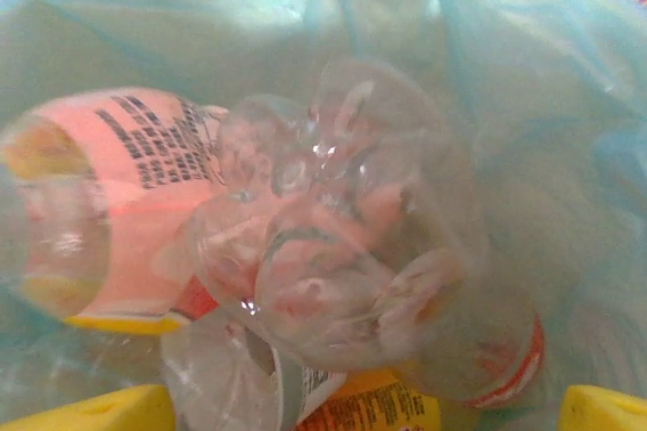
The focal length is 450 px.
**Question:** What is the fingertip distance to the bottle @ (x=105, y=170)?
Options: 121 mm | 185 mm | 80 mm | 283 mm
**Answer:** 80 mm

